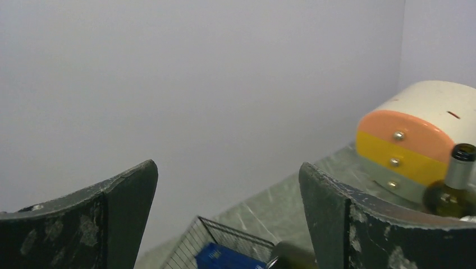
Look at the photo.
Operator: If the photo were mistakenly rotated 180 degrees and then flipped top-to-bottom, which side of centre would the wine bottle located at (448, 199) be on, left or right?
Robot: Left
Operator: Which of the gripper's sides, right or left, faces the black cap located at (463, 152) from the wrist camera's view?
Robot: Right
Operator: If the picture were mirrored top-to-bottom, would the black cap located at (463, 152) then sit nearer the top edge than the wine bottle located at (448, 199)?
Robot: No
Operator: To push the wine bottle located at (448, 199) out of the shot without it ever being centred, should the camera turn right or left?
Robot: Left
